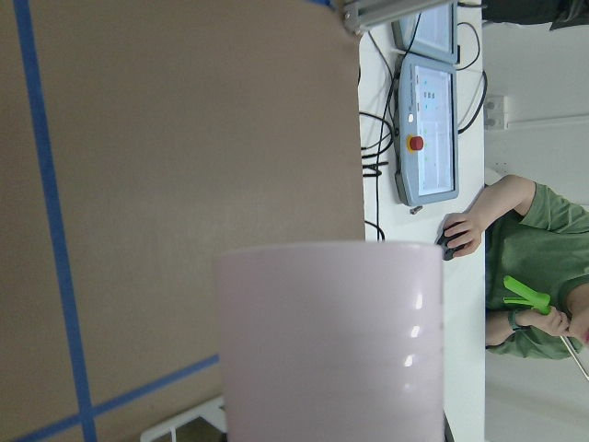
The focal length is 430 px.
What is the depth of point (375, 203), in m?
0.80
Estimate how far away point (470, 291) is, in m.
1.14
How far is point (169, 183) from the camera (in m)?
0.40
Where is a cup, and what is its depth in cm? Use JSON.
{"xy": [332, 340], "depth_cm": 9.5}
